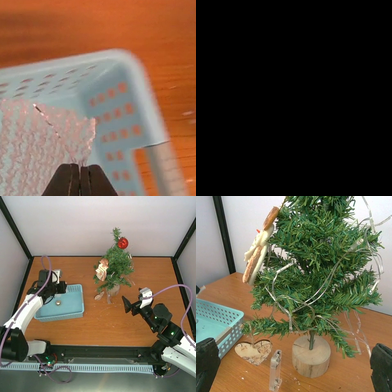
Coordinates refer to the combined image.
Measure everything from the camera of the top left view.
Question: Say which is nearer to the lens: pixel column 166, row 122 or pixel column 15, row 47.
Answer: pixel column 15, row 47

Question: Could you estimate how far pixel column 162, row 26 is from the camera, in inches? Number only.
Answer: 13.1

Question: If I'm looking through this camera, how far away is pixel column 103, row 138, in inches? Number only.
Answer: 10.2

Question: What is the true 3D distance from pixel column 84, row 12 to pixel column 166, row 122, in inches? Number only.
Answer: 5.1

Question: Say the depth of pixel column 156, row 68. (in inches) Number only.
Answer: 12.6

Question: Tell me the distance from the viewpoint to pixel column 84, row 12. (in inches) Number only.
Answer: 11.9

